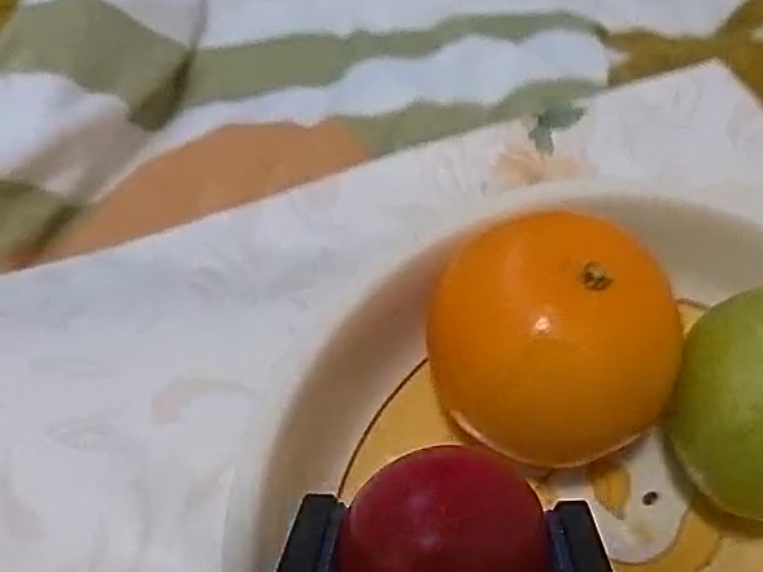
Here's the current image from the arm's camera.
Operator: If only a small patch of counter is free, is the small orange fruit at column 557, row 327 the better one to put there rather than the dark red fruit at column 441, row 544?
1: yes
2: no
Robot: 2
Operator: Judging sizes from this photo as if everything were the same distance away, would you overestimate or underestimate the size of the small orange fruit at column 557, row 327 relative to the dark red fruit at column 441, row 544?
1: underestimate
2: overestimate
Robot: 1
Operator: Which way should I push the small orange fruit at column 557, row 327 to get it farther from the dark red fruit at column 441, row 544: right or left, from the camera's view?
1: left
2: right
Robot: 2
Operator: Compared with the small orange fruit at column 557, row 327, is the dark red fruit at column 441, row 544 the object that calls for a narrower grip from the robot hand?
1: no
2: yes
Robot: 2
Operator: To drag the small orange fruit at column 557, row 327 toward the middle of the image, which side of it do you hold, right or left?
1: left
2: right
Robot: 1
